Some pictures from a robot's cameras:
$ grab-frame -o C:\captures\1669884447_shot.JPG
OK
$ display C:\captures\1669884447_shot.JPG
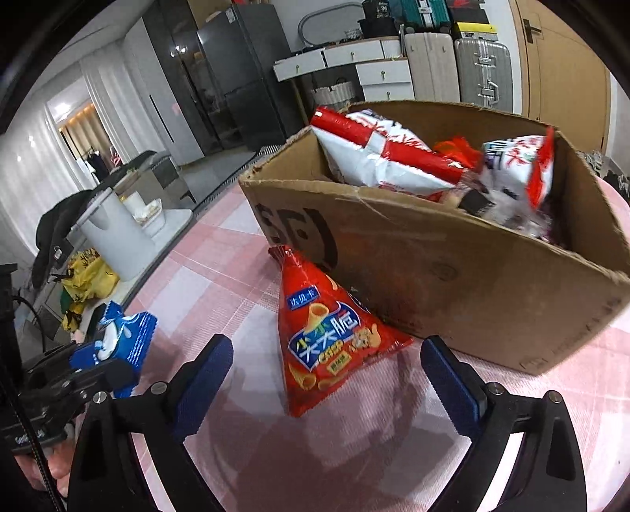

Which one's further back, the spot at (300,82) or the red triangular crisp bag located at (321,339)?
the spot at (300,82)

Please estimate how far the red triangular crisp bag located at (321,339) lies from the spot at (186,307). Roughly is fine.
18 cm

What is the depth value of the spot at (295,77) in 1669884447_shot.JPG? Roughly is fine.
152 cm

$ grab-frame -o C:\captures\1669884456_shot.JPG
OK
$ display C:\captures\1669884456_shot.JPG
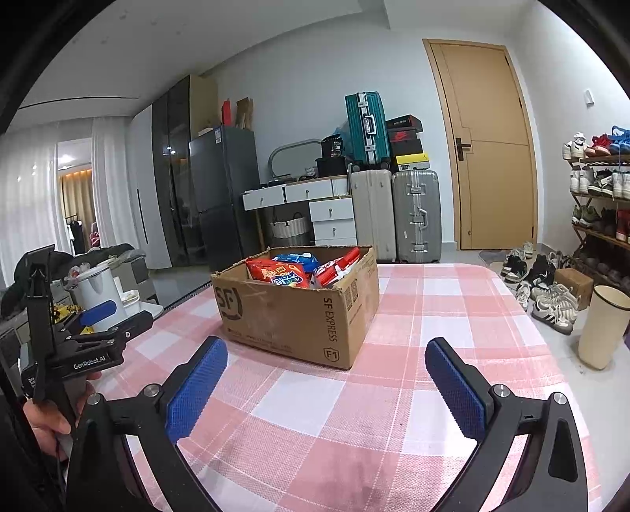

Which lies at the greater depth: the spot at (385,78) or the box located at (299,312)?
the spot at (385,78)

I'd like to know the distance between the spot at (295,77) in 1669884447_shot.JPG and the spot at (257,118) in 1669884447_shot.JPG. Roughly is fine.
54 cm

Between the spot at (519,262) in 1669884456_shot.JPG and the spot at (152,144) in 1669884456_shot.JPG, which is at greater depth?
the spot at (152,144) in 1669884456_shot.JPG

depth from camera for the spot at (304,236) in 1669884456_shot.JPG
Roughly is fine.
227 cm

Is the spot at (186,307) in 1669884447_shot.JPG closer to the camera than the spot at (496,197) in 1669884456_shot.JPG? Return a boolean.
true

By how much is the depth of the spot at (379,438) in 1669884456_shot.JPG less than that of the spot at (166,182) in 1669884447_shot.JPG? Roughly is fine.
123 cm

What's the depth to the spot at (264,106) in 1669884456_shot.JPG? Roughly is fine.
220 cm

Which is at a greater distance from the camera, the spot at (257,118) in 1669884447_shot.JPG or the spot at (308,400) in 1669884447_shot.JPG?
the spot at (257,118) in 1669884447_shot.JPG

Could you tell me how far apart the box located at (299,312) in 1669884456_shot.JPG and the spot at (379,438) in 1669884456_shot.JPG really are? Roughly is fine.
16 cm

